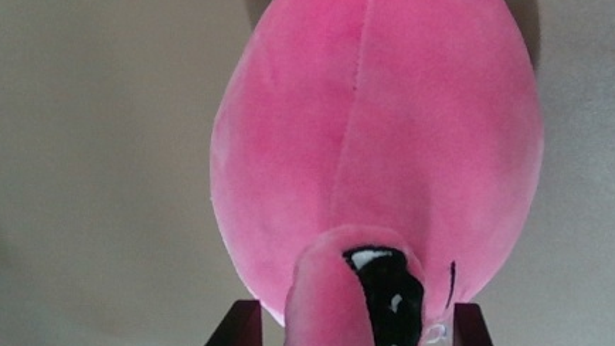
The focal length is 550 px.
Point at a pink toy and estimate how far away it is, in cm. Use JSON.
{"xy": [377, 132], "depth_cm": 17.0}
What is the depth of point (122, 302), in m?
0.54
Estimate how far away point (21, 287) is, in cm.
59.5
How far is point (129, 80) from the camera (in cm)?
35.3
